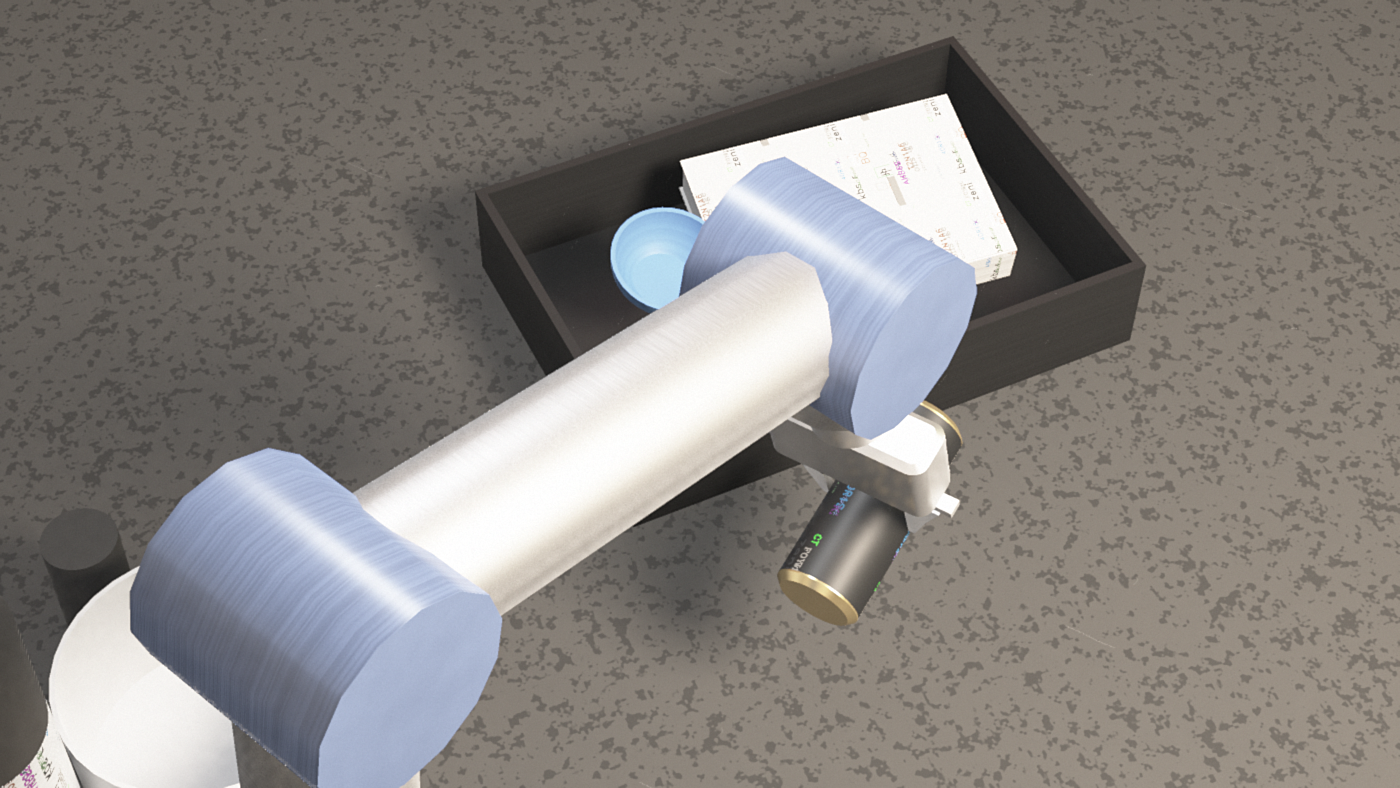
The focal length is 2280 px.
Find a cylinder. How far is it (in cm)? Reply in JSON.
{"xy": [82, 557], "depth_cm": 137.7}
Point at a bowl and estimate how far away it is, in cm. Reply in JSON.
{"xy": [653, 255], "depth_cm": 156.2}
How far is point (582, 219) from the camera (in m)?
1.636
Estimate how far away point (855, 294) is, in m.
1.065
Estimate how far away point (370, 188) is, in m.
1.685
